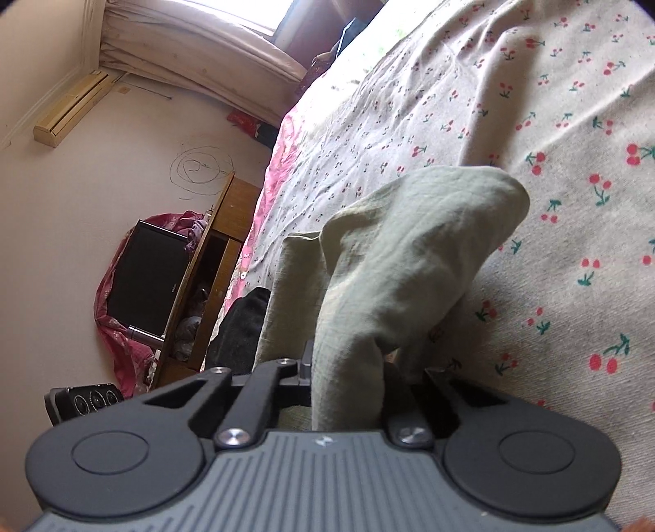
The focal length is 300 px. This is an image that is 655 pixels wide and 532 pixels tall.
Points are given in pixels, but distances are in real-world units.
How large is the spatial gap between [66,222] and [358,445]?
213.9 centimetres

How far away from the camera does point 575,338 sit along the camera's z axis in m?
0.09

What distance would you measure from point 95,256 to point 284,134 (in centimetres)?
133.3

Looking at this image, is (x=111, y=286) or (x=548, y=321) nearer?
(x=548, y=321)

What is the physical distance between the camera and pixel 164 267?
5.159 feet

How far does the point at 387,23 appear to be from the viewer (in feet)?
1.77

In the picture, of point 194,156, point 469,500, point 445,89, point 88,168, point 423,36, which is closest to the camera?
point 469,500

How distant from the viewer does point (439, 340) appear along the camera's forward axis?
157mm

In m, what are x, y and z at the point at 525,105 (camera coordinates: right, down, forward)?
(0.138, -0.116, 0.150)

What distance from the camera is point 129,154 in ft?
5.77

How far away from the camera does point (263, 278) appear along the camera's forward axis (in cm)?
52.9

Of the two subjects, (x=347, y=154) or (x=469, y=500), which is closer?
(x=469, y=500)

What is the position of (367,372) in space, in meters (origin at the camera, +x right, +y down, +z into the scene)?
(0.011, 0.025, 0.074)

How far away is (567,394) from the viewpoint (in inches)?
3.31

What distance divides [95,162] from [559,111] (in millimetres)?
2396

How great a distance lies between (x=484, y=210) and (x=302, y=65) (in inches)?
88.63

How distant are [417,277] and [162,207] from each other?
2.10 meters

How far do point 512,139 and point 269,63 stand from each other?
2.16 m

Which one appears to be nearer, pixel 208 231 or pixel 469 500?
pixel 469 500

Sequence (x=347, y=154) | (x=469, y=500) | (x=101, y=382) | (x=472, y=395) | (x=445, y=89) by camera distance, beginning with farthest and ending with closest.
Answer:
(x=101, y=382) → (x=347, y=154) → (x=445, y=89) → (x=472, y=395) → (x=469, y=500)

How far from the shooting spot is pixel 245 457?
5.1cm

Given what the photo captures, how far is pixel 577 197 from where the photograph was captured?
0.337 ft

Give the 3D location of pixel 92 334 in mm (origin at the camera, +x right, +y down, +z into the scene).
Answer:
(-1286, 332, 1321)
